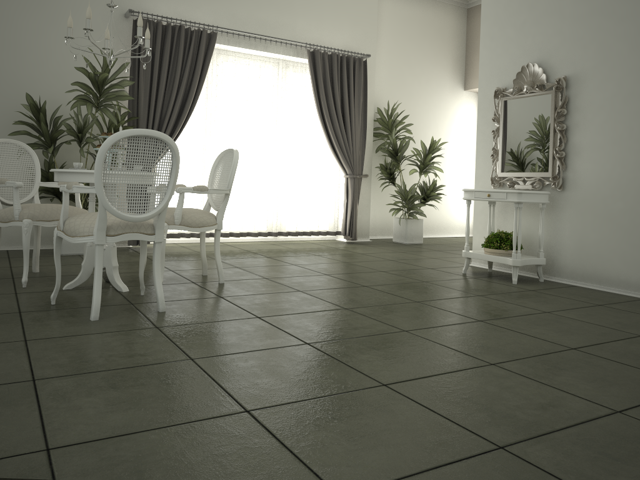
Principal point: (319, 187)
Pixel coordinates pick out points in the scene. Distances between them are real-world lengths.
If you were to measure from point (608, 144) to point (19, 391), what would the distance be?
4477mm

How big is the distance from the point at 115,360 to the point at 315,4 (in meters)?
6.19

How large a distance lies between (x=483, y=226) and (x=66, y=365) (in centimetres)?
441

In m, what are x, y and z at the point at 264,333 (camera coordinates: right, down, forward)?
(-0.29, 0.76, 2.88)

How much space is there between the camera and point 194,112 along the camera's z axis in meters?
6.64

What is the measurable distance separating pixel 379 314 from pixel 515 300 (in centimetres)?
119

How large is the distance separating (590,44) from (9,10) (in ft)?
18.5

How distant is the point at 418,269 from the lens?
5419 millimetres

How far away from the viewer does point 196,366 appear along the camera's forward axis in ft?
7.63

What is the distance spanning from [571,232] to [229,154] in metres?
3.04

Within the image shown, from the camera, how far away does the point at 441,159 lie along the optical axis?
9.21 meters

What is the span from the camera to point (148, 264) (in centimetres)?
511

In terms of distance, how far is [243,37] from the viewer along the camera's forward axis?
23.1 ft

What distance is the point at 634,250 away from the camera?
4.37 meters

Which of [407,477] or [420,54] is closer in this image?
[407,477]

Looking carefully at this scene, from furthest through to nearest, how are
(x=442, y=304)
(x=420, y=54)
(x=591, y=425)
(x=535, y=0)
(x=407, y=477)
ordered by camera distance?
(x=420, y=54), (x=535, y=0), (x=442, y=304), (x=591, y=425), (x=407, y=477)

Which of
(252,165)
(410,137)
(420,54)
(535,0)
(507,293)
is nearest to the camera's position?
(507,293)

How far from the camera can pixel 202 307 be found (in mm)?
3432

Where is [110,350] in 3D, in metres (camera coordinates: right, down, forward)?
(-0.94, 0.74, 2.49)

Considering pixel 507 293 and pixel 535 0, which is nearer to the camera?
pixel 507 293

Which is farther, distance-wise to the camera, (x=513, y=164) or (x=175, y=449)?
(x=513, y=164)

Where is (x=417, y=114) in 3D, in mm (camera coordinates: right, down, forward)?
(1569, -1181, 8911)

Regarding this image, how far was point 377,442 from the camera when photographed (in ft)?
5.55
